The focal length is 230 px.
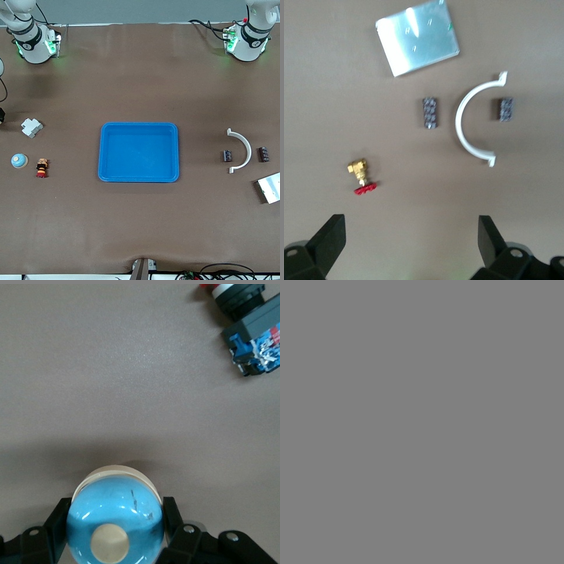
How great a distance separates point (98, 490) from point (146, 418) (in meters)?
0.066

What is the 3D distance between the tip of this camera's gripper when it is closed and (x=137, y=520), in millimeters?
45

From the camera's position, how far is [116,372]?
0.166 meters

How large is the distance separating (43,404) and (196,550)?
135 millimetres

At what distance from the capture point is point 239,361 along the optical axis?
0.166 metres

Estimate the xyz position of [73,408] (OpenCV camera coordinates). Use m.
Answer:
(-0.049, -0.011, 0.165)

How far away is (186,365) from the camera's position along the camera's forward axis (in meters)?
0.169

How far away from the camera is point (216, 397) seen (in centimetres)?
17.3

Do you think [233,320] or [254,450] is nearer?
[233,320]

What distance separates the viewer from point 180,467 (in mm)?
175

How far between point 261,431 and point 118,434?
11.1 cm

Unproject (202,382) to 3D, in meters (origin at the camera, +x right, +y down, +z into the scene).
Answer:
(0.047, -0.031, 0.171)

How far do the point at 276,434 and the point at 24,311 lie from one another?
21.0cm

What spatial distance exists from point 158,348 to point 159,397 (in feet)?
0.116

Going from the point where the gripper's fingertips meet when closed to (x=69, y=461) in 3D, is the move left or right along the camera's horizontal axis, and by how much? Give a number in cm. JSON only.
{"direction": "left", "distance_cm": 3.7}

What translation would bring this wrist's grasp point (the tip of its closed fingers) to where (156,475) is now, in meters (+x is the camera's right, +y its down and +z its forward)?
(0.029, -0.021, 0.011)

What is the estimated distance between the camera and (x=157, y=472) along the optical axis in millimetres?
174

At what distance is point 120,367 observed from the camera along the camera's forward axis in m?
0.166

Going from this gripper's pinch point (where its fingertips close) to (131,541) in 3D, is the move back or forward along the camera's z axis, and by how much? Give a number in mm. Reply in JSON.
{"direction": "back", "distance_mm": 44}

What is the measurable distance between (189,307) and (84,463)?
13.9 centimetres

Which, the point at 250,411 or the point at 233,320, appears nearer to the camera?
the point at 233,320

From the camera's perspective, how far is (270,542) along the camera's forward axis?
18.8 centimetres

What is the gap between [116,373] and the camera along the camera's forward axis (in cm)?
16.6

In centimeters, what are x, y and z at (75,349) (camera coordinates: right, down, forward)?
(-4.6, -5.4, 16.2)
